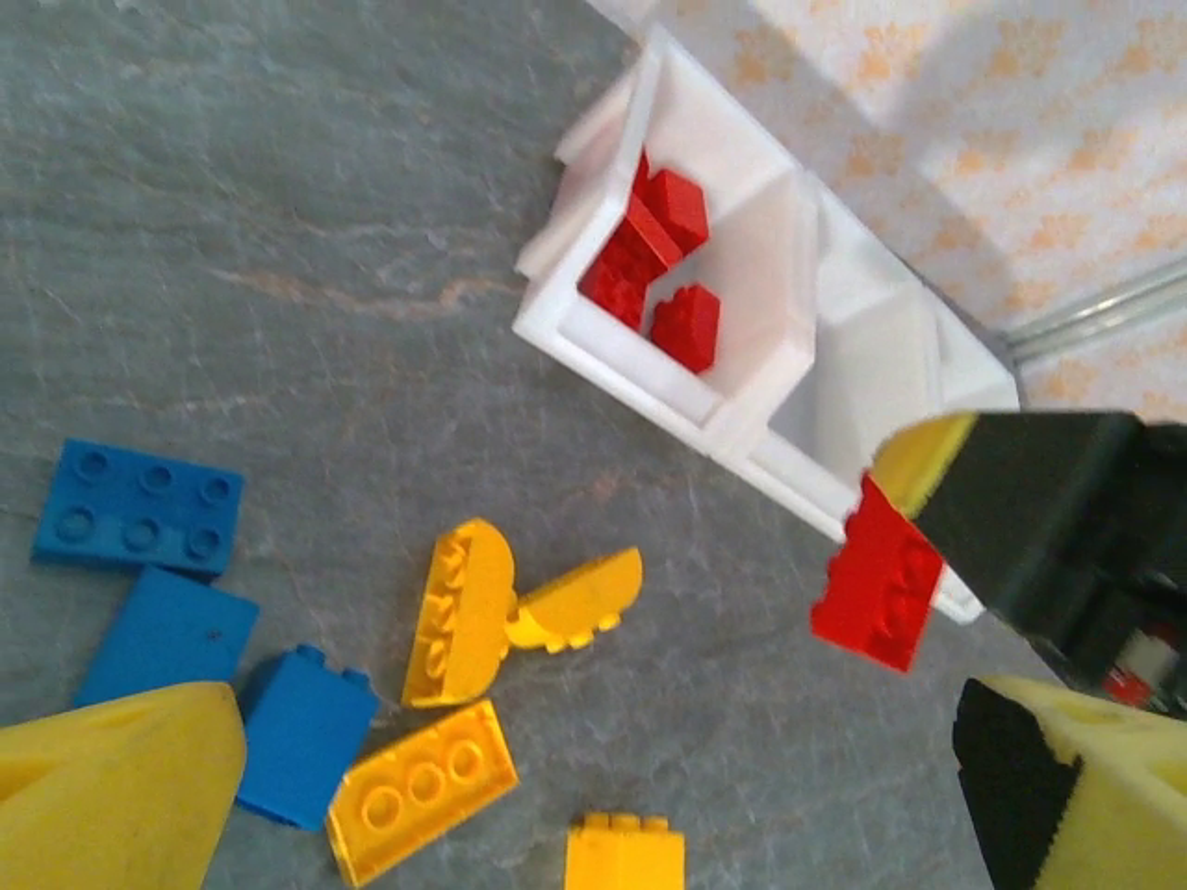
Prompt: Looking through the camera, how would the blue block at (121, 508) have to move, left/right, up/down and forward/back, to end up at the blue brick at (178, 631)? (in centimetres) Positive means right and down and forward.
Response: [+2.2, +3.2, -1.1]

Prompt: Is the 6cm opening of the gripper wide enough for the blue block at (121, 508)?
Response: yes

